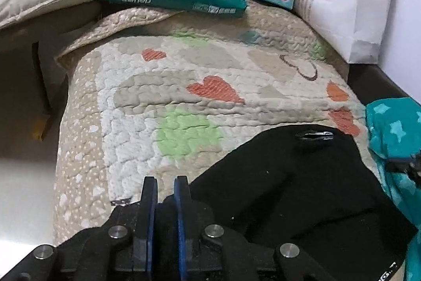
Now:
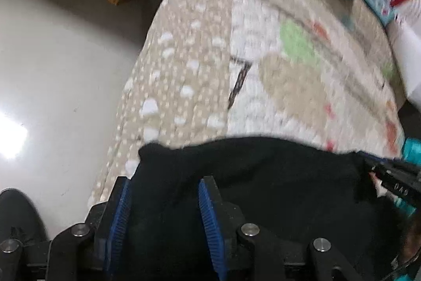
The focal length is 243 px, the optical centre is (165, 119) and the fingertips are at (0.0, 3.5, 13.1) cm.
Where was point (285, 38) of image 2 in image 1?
[166, 139]
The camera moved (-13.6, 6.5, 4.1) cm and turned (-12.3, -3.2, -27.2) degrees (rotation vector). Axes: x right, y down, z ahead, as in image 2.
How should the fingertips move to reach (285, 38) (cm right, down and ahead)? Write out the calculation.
Match in image 1: (166, 139)
Lens distortion: too large to triangulate
Estimated depth ~ 27.9 cm
Right of the camera ~ 15.8 cm
Down from the camera ~ -10.6 cm
Offset = (right, down, depth) - fingertips = (15.8, -10.6, 27.9) - (0.0, 3.5, 13.1) = (15.8, -14.1, 14.8) cm
If I closed now, would that point be between the fingertips? no
